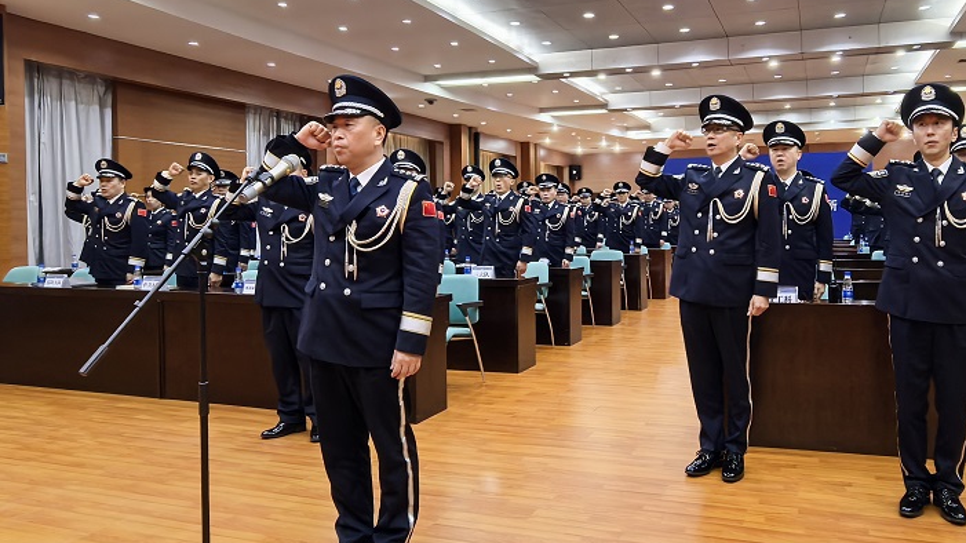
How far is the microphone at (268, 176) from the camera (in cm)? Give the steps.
Edges: (234, 199), (297, 155)
True size across the view ≈ 25.4 cm
Apparent size = sqrt((297 - 234)^2 + (199 - 155)^2) = 77 px
Focal length ≈ 720 px
Distance = focal length * true size / apparent size = 720 * 25.4 / 77 = 237.5 cm
